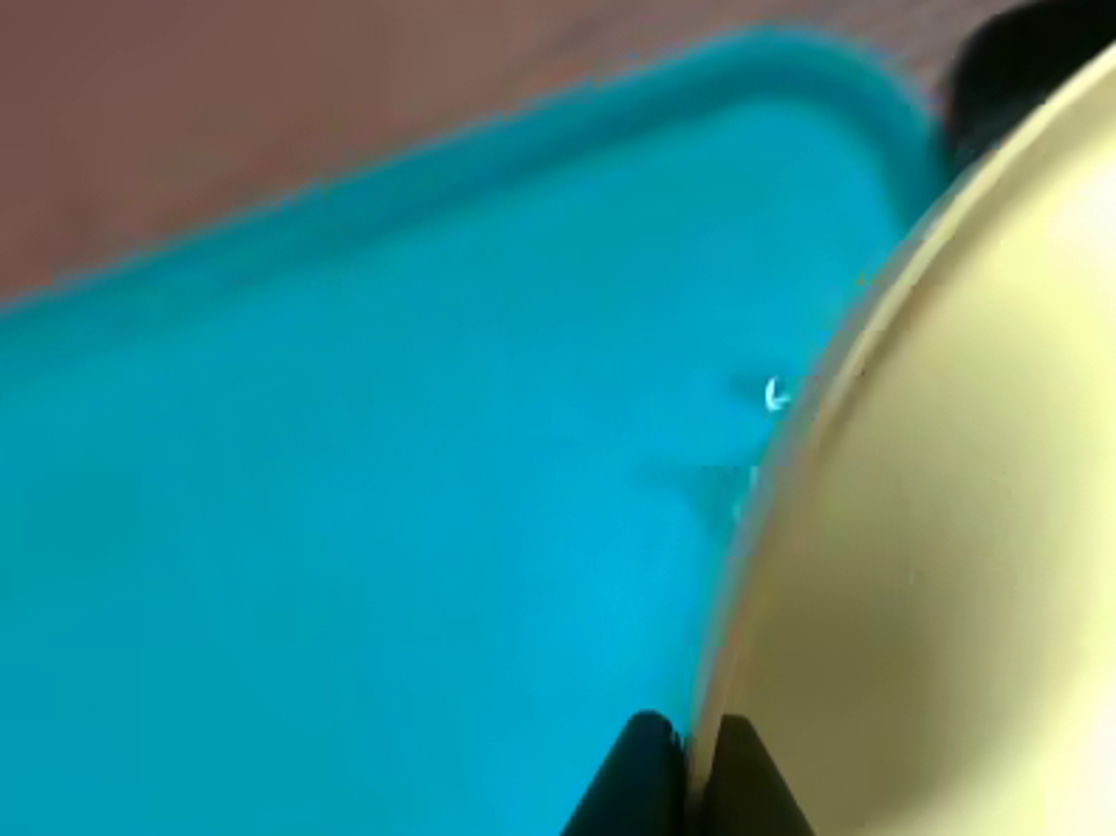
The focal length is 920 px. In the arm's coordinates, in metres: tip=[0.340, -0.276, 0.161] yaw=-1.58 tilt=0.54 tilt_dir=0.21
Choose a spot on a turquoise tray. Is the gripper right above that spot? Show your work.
Turquoise tray: pixel (252, 532)
Spot straight below the gripper: (762, 597)
Offset right in the image ≈ -0.157 m
Offset up in the image ≈ 0.016 m
Image right, in the arm's axes = (cos(yaw), sin(yaw)) = (cos(-1.58), sin(-1.58)) = (-0.009, -1.000)
Image up, in the arm's axes = (-sin(yaw), cos(yaw)) = (1.000, -0.009)
Move = offset right · image right + offset up · image up = -0.157 · (-0.009, -1.000) + 0.016 · (1.000, -0.009) = (0.017, 0.157) m
Target = tip + move = (0.340, -0.276) + (0.017, 0.157) = (0.357, -0.119) m
Distance to move = √(0.017² + 0.157²) = 0.158 m
Lined up (within 0.02 m)? 0.158 ≥ 0.02, so no
